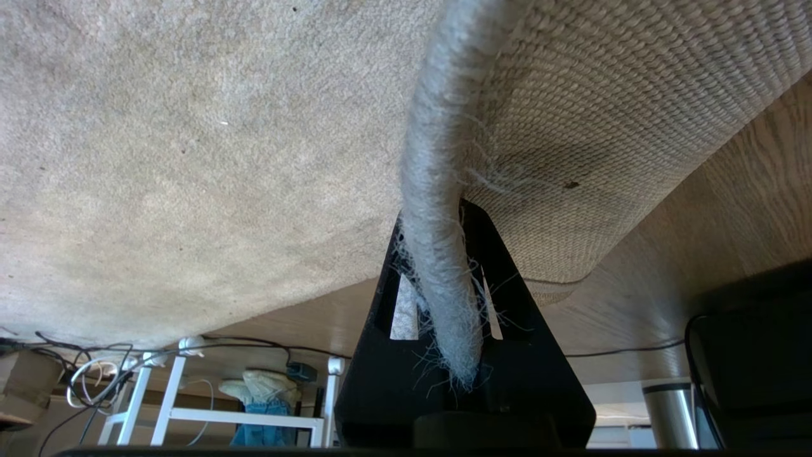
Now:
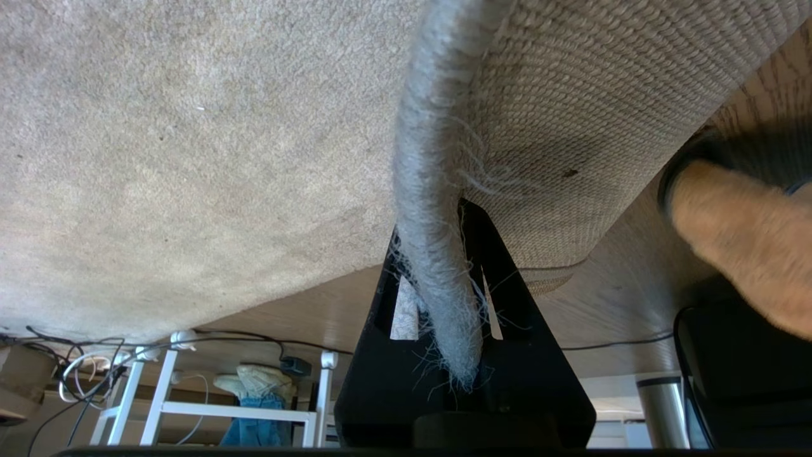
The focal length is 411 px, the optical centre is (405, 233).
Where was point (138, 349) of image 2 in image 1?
[146, 355]
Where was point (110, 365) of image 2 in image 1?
[118, 371]
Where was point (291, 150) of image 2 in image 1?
[311, 163]
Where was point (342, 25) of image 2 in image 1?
[370, 44]
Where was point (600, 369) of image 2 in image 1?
[606, 375]
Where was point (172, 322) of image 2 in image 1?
[181, 329]
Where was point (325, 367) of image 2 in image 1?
[331, 373]
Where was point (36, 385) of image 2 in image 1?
[43, 390]
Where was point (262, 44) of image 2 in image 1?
[290, 62]
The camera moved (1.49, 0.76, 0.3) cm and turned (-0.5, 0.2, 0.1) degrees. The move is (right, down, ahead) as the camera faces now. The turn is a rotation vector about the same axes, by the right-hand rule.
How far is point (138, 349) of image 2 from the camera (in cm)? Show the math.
Match in image 1: (146, 355)
Lens distortion: small
Without the rotation = (146, 355) rotated by (0.5, -0.2, -0.1) degrees = (145, 352)
Disparity in x = 145 − 138 = 7 px, too small to triangulate
Depth by eye ≈ 106.0 cm
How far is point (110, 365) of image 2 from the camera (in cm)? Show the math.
Match in image 1: (118, 371)
Lens distortion: small
Without the rotation = (118, 371) rotated by (0.5, -0.2, -0.1) degrees = (117, 368)
Disparity in x = 117 − 110 = 7 px, too small to triangulate
Depth by eye ≈ 112.8 cm
